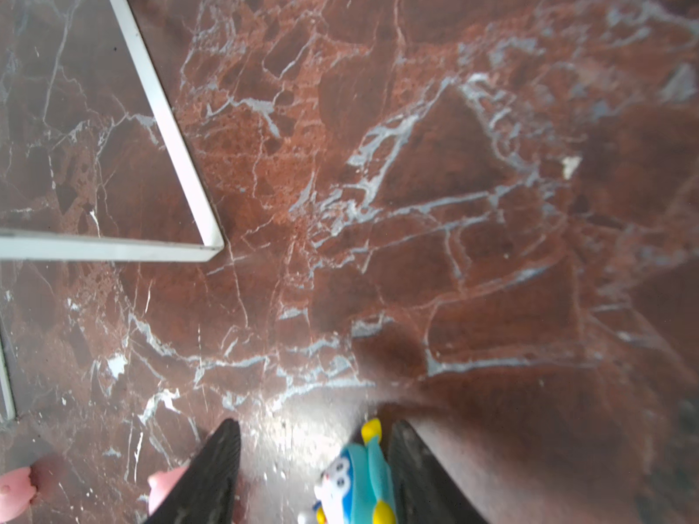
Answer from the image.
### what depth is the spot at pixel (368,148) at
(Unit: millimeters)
123

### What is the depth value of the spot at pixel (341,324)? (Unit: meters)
0.126

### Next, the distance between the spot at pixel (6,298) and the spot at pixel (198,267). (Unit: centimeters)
25.1

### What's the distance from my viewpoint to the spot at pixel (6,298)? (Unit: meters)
0.235

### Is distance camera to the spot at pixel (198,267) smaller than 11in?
yes

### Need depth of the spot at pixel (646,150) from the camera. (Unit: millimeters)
97

